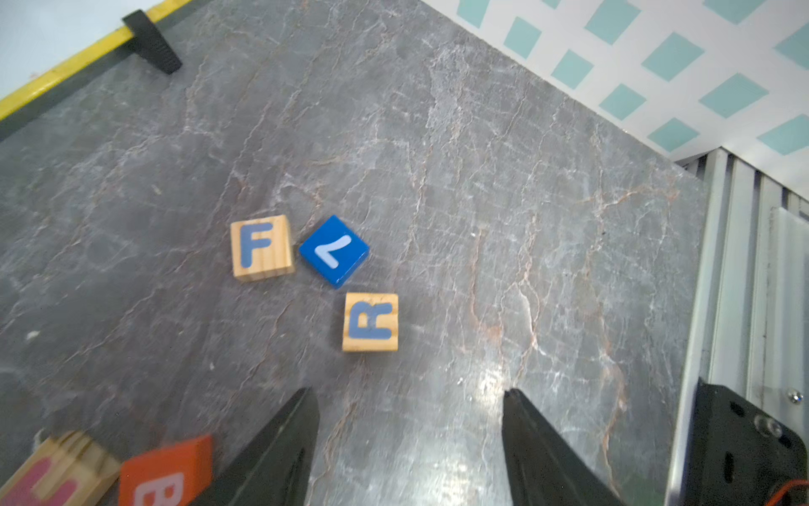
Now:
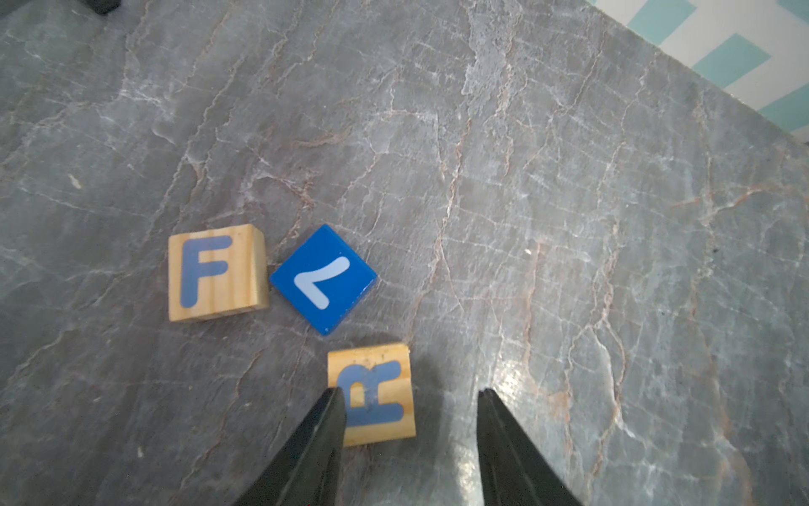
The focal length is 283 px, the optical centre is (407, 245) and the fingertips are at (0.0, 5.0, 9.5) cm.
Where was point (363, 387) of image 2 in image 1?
[367, 316]
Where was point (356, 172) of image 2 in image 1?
[352, 182]
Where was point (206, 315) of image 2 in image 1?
[257, 273]
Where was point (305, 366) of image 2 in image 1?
[321, 310]
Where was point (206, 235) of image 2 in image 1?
[255, 222]
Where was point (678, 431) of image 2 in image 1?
[575, 351]
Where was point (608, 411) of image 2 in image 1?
[527, 338]
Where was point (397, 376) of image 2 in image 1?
[389, 312]
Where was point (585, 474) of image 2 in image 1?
[512, 378]
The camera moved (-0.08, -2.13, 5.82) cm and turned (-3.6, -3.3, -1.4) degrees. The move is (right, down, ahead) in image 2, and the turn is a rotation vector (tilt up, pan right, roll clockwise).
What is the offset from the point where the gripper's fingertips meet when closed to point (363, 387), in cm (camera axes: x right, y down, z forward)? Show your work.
Same point in image 1: (367, 316)
Lens distortion: small
Corrected for the turn = (367, 316) rotated by (3.6, 3.3, 1.4) degrees = (382, 296)
Parallax in y = 296 - 387 = -91 px
Pixels from centre = 296 - 245 = 51 px
Depth = (focal length * move down - pixels from centre * move ahead) / parallax = (283 * (-2.13) - 51 * 5.82) / (-91) = (-602.79 - 296.82) / (-91) = -899.61 / (-91) = 9.9 cm
Right of the camera ~ -1.6 cm
Down from the camera ~ 4.6 cm
From the fingertips = (right, down, depth) - fingertips = (-1.6, 4.6, 9.9) - (0.0, 5.0, 9.5) = (-1.6, -0.4, 0.4) cm
Between the fingers? maybe
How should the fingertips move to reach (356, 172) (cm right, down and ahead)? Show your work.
Same point in image 1: (352, 182)
Lens distortion: small
Corrected for the turn = (352, 182) rotated by (3.6, 3.3, 1.4) degrees = (370, 163)
Parallax in x = 370 - 356 = 14 px
Pixels from centre = 370 - 407 = -37 px
Depth = (focal length * move right - pixels from centre * move ahead) / parallax = (283 * (-0.08) - (-37) * 5.82) / 14 = (-22.64 - (-215.34)) / 14 = 192.7 / 14 = 13.8 cm
Right of the camera ~ -2.5 cm
Down from the camera ~ -3.3 cm
From the fingertips = (right, down, depth) - fingertips = (-2.5, -3.3, 13.8) - (0.0, 5.0, 9.5) = (-2.5, -8.3, 4.3) cm
Between the fingers? no
